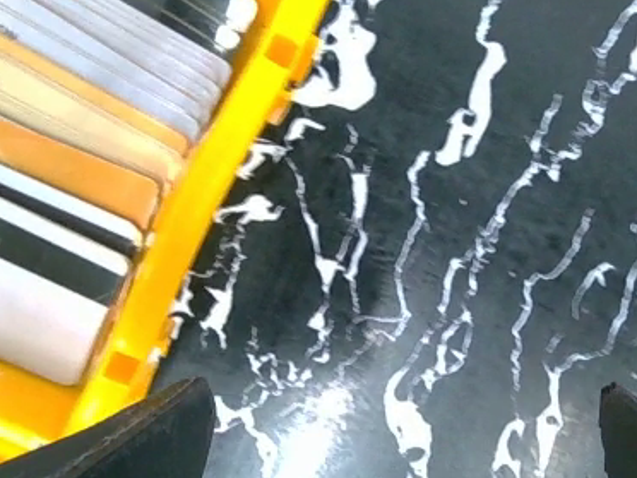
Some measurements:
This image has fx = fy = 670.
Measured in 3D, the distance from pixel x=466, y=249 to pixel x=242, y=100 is 12.3 cm.
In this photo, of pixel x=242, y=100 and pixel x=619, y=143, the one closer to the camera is pixel x=242, y=100.
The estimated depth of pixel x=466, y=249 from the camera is 26.3 cm.
